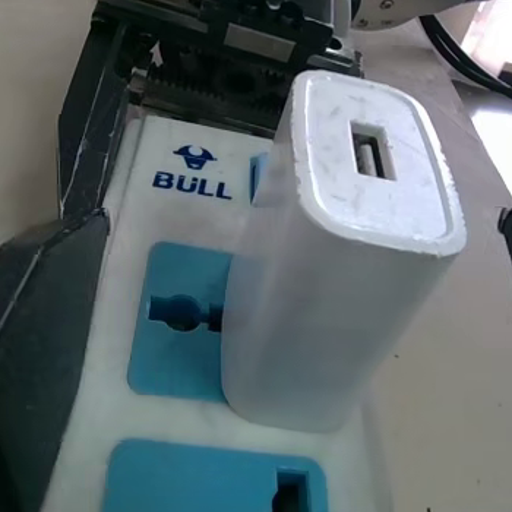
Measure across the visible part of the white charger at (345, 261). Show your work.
True size ~ 6.5 cm
Opposite edges: (288, 427), (403, 93)
Size in the image = sqrt((403 - 288)**2 + (427 - 93)**2) = 353 px
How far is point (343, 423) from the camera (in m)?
0.11
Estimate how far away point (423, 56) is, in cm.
29.5
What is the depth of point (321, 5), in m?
0.16
